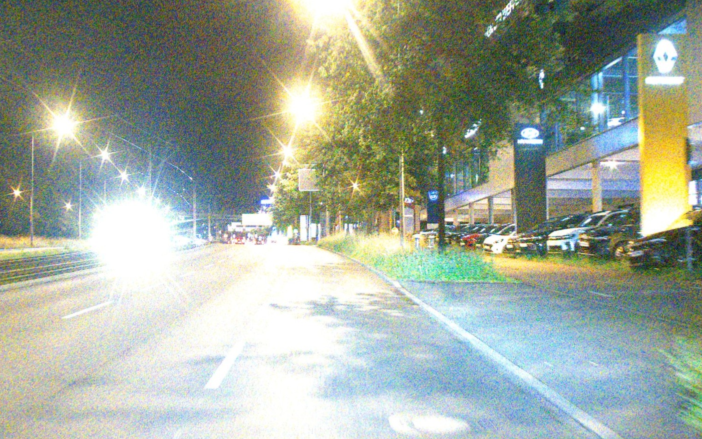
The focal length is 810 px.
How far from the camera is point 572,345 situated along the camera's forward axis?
9.99 m

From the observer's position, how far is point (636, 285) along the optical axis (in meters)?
17.7

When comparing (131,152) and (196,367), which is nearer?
(196,367)

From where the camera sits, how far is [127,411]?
6.67 m

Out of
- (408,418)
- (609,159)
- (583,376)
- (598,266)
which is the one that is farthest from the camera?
(609,159)

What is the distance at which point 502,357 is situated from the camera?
31.8 feet

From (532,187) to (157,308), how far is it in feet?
87.9

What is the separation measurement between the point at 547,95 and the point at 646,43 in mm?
4428

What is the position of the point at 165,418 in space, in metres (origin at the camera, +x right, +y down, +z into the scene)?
(-1.51, 1.55, 6.53)

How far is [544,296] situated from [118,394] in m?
10.4

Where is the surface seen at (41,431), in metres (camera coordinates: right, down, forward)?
(-2.30, 1.50, 5.94)

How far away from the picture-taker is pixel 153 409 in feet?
22.3

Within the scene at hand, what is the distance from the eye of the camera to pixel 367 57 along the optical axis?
24421 mm

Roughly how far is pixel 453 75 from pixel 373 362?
1523 cm

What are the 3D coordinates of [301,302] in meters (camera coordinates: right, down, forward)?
(-1.06, 1.68, 17.17)

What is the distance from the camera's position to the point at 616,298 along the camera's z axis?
15085mm

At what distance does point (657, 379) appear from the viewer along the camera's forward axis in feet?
25.5

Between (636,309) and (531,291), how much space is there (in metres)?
4.15

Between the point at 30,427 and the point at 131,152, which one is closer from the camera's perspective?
the point at 30,427

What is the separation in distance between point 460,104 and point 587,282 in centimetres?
551

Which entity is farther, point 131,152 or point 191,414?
point 131,152

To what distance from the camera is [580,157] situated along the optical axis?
39828 mm

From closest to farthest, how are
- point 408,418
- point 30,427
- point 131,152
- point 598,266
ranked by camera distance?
point 30,427
point 408,418
point 598,266
point 131,152
